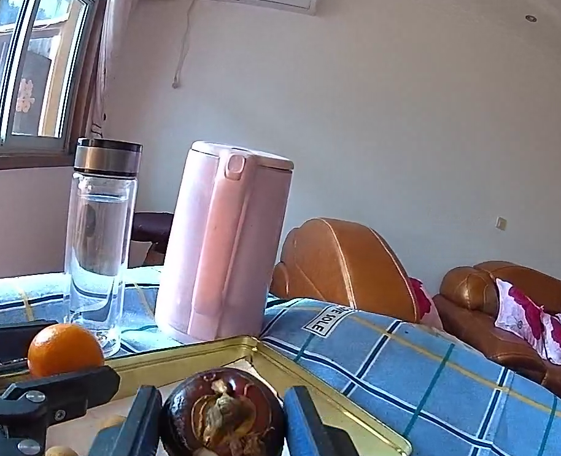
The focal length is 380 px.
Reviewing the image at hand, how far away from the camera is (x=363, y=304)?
1.191 meters

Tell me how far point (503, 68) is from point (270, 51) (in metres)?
1.809

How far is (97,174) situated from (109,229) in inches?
2.09

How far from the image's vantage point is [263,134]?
7.978 ft

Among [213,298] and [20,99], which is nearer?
[213,298]

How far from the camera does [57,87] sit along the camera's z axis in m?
1.804

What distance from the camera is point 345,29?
233.4 centimetres

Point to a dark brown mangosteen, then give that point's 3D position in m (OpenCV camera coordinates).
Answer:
[223,426], at (-0.015, 0.055, 0.093)

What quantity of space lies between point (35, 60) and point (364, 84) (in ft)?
6.571

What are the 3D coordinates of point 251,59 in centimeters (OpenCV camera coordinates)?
(-15.3, -113.2, 234.3)

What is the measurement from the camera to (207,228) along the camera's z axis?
33.4 centimetres

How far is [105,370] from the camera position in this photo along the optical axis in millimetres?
138

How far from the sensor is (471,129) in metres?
2.475

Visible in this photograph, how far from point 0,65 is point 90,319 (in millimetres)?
1639

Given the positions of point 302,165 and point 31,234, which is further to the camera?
point 302,165

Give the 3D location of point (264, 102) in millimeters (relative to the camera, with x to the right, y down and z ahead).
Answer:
(-84, -830, 2397)

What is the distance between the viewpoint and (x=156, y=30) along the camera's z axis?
7.418 feet
